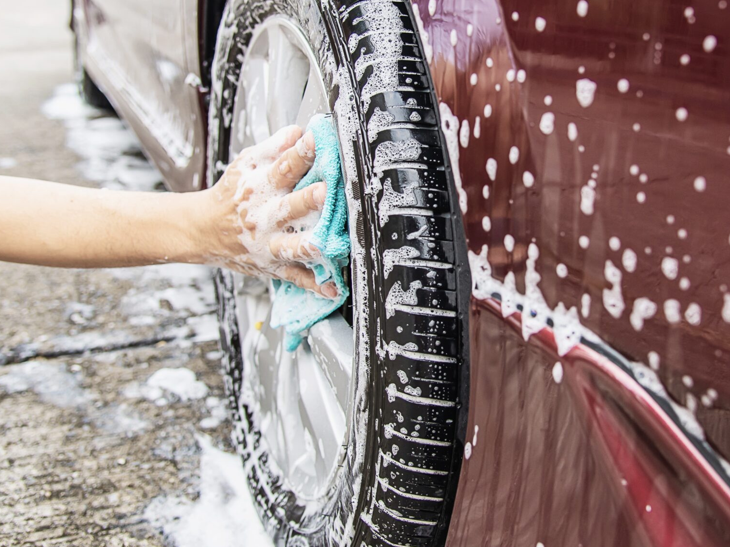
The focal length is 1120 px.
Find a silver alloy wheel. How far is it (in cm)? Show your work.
Pixel: (325, 355)
Endpoints: (270, 19), (303, 499)
Apparent size = √((303 - 270)² + (499 - 19)²) = 481 px
Physical size ≈ 42.3 cm
Depth = focal length · physical size / apparent size = 1120 · 42.3 / 481 = 98.5 cm
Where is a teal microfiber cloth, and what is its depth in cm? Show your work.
Pixel: (327, 241)
Endpoints: (292, 350), (332, 121)
Apparent size = √((332 - 292)² + (350 - 121)²) = 232 px
Physical size ≈ 17.9 cm
Depth = focal length · physical size / apparent size = 1120 · 17.9 / 232 = 86.4 cm
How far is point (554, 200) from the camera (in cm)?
65.7
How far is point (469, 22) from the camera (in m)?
0.705
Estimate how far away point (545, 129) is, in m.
0.657
